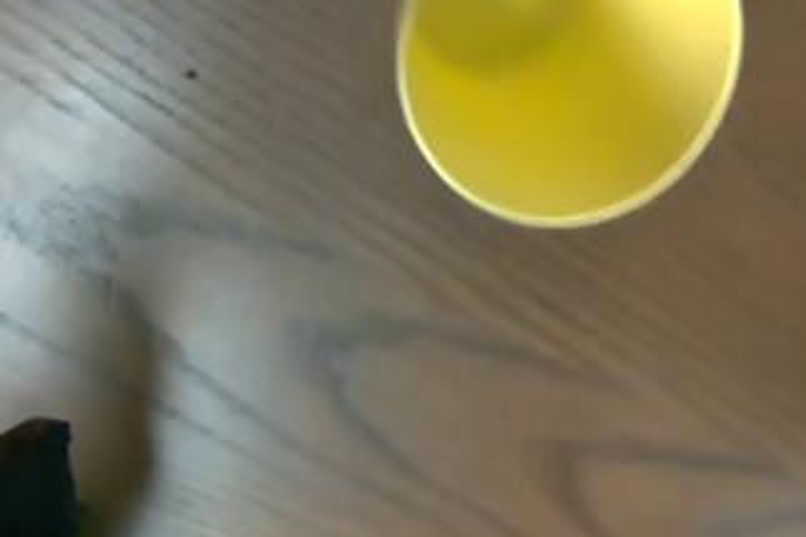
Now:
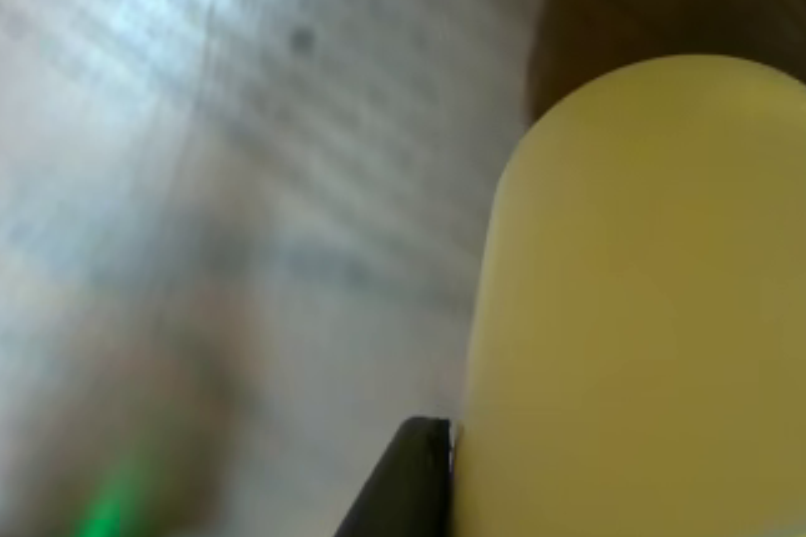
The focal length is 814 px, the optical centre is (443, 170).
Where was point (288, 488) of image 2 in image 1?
[203, 430]
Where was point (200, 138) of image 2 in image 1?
[134, 143]
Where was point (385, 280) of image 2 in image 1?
[254, 232]
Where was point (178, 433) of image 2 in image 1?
[120, 387]
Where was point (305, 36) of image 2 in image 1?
[192, 72]
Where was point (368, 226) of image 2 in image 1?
[238, 192]
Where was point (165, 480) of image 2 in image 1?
[111, 437]
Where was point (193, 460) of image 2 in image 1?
[131, 412]
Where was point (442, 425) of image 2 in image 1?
on the gripper
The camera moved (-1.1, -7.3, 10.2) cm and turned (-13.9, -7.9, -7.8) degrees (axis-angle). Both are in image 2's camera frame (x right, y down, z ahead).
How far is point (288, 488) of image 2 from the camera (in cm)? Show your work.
Same point in image 1: (203, 430)
Lens distortion: small
Corrected for the turn = (203, 430) rotated by (13.9, 7.9, 7.8) degrees = (311, 195)
Disparity in y = 195 − 488 = -293 px
Pixels from centre = 195 − 170 = 25 px
Depth = (focal length × move down − pixels from centre × move ahead) / disparity = (814 × (-7.3) − 25 × 10.2) / (-293) = (-5942.2 − 255) / (-293) = -6197.2 / (-293) = 21.2 cm
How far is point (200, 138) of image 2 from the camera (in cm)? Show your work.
Same point in image 1: (134, 143)
Lens distortion: small
Corrected for the turn = (134, 143) rotated by (13.9, 7.9, 7.8) degrees = (266, -90)
Disparity in y = -90 − 138 = -228 px
Pixels from centre = -90 − 170 = -260 px
Depth = (focal length × move down − pixels from centre × move ahead) / disparity = (814 × (-7.3) − (-260) × 10.2) / (-228) = (-5942.2 − (-2652)) / (-228) = -3290.2 / (-228) = 14.4 cm
